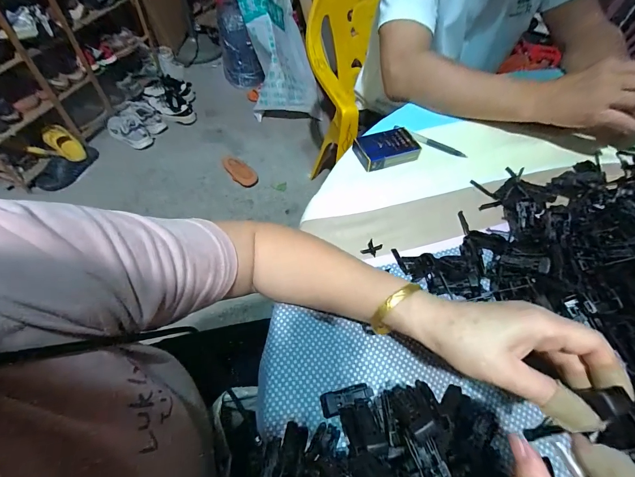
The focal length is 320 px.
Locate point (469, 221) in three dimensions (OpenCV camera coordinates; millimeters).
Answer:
(201, -22, 427)

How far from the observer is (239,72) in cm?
209.5

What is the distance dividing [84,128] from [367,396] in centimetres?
201.8

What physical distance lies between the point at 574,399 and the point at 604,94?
446 millimetres

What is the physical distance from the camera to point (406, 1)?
2.059 ft

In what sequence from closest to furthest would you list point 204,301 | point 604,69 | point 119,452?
point 119,452
point 204,301
point 604,69

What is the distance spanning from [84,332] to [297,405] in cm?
19.2

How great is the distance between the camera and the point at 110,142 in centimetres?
172.5

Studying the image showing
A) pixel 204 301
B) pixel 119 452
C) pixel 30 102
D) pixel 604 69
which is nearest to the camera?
pixel 119 452

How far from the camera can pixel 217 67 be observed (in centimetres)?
221.0

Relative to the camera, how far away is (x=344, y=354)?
331 millimetres

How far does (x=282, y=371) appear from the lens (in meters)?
0.322

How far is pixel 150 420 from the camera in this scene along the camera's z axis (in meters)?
0.230

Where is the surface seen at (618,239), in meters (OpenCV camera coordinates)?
(0.314, 0.001, 0.337)

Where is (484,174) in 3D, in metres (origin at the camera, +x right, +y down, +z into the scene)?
(0.254, -0.098, 0.491)

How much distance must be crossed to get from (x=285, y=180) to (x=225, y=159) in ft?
1.181

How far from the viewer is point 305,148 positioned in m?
1.515

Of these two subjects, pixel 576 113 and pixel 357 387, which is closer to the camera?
pixel 357 387

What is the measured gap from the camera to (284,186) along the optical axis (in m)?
1.570

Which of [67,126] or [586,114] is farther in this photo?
[67,126]

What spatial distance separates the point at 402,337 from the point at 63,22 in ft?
6.157

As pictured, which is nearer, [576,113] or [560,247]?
[560,247]

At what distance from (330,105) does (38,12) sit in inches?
54.30
